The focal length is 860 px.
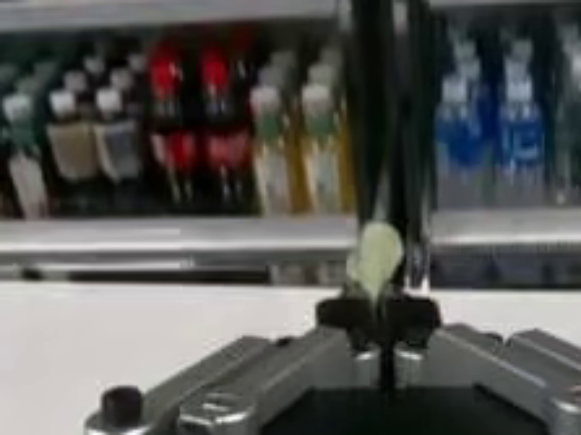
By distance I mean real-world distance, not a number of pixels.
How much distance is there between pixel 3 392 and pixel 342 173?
2.723 ft

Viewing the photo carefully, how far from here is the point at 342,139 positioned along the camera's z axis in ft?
3.816

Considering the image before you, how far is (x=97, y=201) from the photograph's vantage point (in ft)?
4.156

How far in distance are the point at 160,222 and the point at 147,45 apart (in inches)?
11.86

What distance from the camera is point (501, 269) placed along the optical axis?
1.123 m

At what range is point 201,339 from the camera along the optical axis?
0.384m

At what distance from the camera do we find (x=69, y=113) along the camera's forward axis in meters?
1.211

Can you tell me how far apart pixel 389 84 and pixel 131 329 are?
0.668m

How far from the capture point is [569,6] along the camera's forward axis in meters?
1.203

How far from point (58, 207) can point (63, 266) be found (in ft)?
0.303

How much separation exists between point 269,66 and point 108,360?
89.8cm

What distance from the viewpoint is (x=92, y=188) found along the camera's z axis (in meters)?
1.264

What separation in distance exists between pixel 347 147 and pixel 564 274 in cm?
33.5

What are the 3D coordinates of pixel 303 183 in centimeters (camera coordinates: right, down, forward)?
(2.0, -4.9, 119.3)

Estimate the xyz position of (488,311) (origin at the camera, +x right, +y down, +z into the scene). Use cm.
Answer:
(8.8, 4.1, 37.7)

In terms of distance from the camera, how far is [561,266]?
3.666 feet

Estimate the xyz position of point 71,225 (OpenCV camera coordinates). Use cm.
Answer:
(-30.8, 0.8, 125.1)

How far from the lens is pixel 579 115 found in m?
1.070
